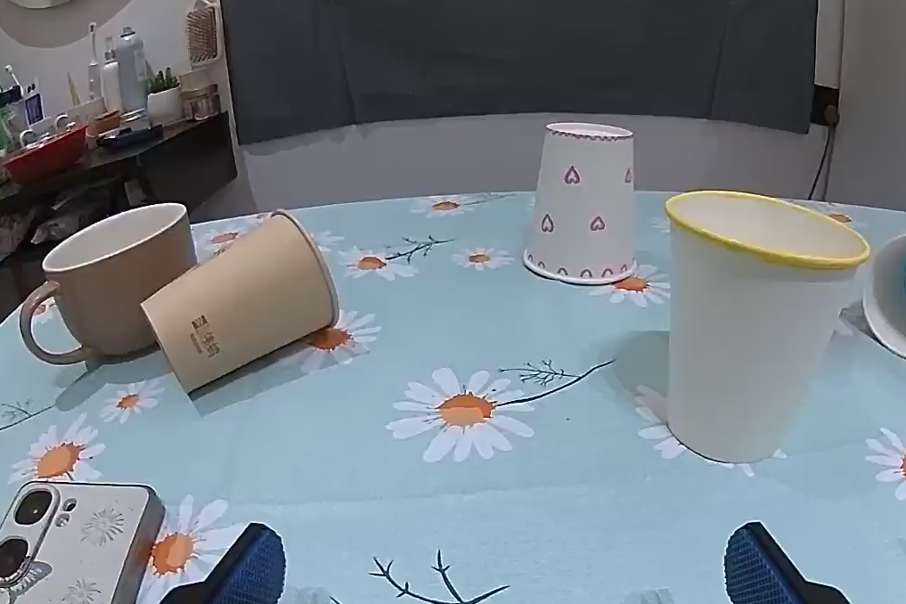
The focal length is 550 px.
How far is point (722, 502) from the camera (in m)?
0.18
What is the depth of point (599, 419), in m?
0.23
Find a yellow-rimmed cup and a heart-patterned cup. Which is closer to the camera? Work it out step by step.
Yellow-rimmed cup: pixel (763, 270), depth ≈ 15.0 cm
Heart-patterned cup: pixel (580, 238), depth ≈ 31.6 cm
Compare the depths: 15.0 < 31.6
Closer: yellow-rimmed cup
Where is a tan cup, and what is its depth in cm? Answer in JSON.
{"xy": [110, 266], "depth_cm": 22.8}
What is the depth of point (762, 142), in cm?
96.0
